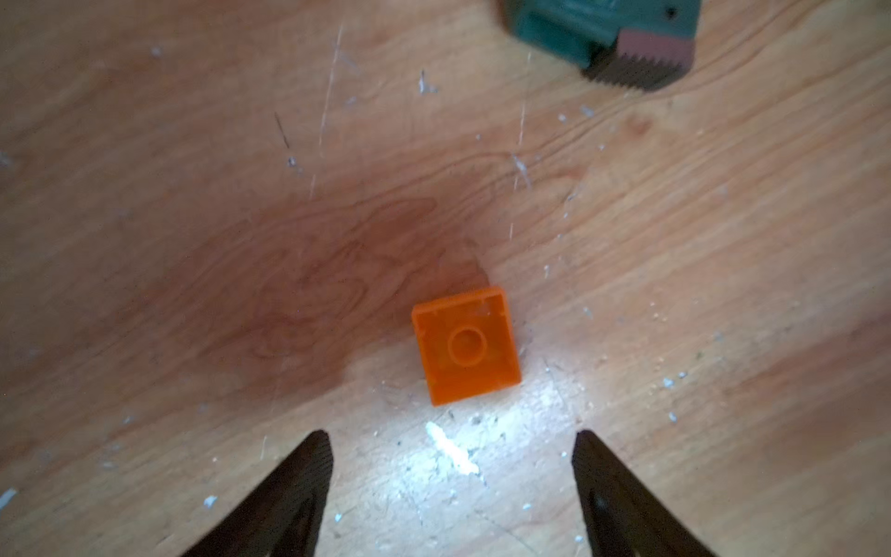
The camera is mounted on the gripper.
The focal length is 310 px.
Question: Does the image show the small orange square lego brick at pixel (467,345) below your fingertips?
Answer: No.

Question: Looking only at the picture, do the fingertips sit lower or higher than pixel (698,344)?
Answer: The fingertips are lower in the picture.

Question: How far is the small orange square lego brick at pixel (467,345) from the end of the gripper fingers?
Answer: I'd put it at 1.1 inches.

